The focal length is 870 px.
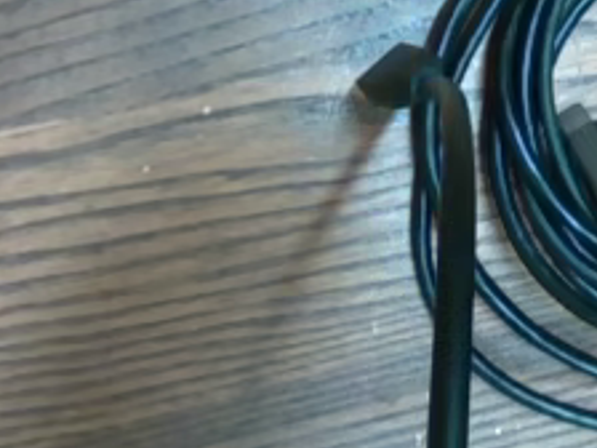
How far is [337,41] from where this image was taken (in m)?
0.209

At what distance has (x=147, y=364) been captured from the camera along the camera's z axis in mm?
214

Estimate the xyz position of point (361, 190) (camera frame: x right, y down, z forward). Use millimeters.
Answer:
(16, -8, 211)

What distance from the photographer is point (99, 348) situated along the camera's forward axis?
214 mm

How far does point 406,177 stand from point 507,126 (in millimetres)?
27

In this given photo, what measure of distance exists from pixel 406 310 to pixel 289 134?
0.167 ft

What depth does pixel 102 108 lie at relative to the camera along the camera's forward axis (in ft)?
0.693

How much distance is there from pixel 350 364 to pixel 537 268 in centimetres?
5.1

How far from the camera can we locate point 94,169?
0.695 ft

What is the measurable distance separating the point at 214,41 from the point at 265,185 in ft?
0.115

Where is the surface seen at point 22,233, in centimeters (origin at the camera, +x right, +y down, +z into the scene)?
(-6.2, 0.2, 21.3)

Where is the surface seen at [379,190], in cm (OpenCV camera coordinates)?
(2.0, -0.8, 21.0)

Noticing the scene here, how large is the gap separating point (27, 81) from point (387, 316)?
0.098 meters

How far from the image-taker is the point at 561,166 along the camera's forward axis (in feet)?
0.652

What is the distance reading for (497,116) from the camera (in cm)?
20.3

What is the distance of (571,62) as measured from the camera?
20.8 cm

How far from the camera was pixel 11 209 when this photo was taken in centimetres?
21.3

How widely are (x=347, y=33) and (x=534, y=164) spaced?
54mm
